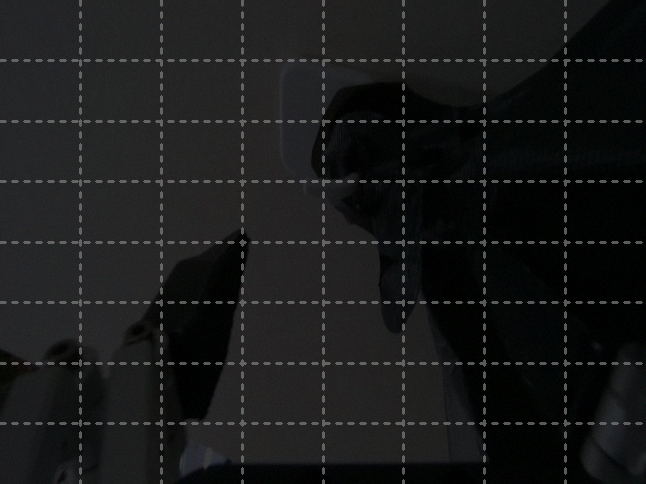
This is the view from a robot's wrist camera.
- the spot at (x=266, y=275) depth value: 10.1 inches
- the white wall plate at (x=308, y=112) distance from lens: 6.7 inches
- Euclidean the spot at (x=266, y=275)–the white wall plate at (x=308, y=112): 4.6 inches
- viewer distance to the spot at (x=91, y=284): 14.4 inches
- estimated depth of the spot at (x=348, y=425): 13.9 inches
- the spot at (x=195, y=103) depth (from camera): 7.5 inches
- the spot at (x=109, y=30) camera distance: 7.2 inches
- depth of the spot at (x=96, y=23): 7.2 inches
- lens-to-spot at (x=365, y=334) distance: 10.1 inches
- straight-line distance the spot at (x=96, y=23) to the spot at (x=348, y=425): 13.1 inches
